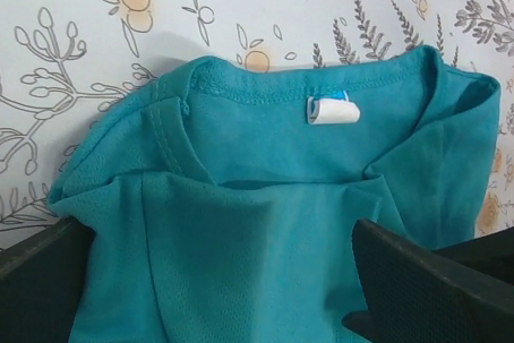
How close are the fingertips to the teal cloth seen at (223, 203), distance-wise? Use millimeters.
14 millimeters
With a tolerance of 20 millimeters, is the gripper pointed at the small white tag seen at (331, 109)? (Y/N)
N
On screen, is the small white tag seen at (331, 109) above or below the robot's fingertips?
above
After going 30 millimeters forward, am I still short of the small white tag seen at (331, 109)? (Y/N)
Y
